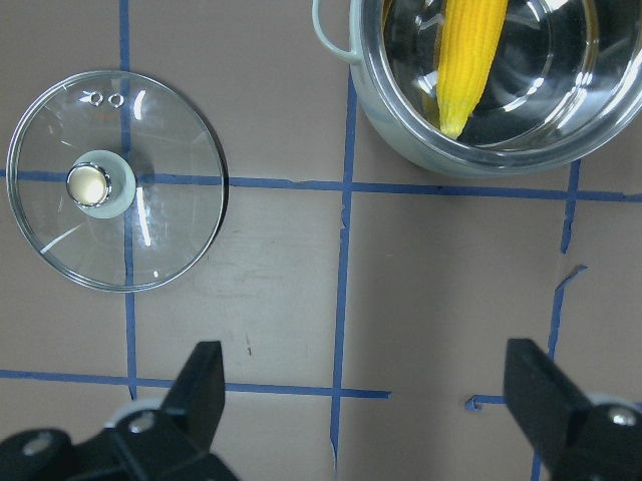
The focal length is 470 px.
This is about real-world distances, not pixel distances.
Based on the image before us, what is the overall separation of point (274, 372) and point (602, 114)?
407 mm

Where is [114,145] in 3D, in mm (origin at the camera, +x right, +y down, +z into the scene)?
(-227, -99, 497)

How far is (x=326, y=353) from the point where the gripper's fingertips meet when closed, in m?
0.38

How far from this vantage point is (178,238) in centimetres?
51.2

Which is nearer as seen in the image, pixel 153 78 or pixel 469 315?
pixel 153 78

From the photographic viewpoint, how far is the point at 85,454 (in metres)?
0.10

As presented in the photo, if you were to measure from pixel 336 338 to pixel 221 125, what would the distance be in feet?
0.86

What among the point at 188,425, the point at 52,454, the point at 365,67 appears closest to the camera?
the point at 52,454

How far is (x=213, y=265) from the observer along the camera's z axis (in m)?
0.52

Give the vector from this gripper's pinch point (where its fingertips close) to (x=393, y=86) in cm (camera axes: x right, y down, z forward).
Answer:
(3.7, -15.3, 19.2)

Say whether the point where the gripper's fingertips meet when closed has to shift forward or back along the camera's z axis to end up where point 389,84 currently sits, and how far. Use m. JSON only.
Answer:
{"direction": "forward", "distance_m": 0.192}

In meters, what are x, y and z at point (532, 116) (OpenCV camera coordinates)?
(0.188, -0.113, 0.435)

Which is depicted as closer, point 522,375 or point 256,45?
point 522,375

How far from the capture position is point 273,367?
0.53m

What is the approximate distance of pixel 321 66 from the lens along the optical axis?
47.8 centimetres

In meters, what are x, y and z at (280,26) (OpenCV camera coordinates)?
(-0.049, -0.214, 0.472)

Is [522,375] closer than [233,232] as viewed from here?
Yes

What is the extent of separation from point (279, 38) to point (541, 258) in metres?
0.36

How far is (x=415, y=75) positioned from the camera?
17.23 inches

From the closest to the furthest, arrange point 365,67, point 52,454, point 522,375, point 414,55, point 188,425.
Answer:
point 52,454, point 188,425, point 522,375, point 365,67, point 414,55

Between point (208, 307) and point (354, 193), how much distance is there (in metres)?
0.21

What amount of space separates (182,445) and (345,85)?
43.9 cm

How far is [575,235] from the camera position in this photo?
19.63 inches

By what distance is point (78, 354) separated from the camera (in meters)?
0.54

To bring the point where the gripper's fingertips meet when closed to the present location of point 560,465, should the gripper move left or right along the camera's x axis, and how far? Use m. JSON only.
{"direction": "right", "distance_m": 0.028}

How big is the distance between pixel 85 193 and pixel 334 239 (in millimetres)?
247

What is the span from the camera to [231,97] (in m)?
0.49
